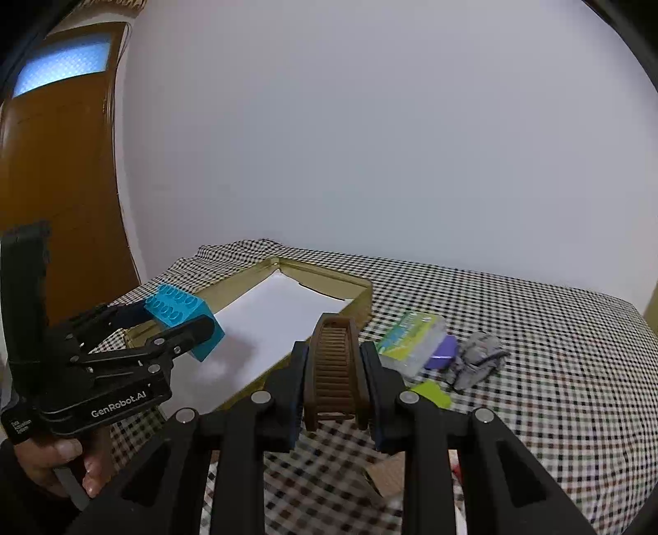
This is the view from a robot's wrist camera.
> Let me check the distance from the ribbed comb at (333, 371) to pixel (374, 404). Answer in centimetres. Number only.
2.7
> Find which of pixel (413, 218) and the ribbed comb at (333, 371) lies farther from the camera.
pixel (413, 218)
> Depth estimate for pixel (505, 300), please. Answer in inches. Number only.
13.7
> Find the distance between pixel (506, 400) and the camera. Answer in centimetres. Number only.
18.7
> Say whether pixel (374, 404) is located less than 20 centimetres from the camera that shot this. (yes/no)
Yes
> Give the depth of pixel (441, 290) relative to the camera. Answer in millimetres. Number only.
398
